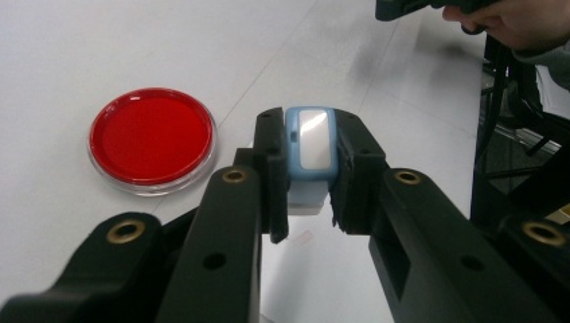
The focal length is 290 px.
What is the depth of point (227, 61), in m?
0.256
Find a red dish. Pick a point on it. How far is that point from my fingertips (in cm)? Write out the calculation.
Where the fingertips would meet: pixel (297, 148), depth ≈ 10.8 cm
Red dish: pixel (151, 139), depth ≈ 18.9 cm
Forward = object depth − fingertip depth = 18.9 − 10.8 = 8.1 cm
Right of the fingertips ≈ -9.2 cm
Down from the fingertips ≈ -1.0 cm
Total distance = √(forward² + right² + down²) = √(8.1² + (-9.2)² + (-1.0)²) = 12.3 cm
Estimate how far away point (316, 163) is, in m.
0.096
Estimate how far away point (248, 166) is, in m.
0.089
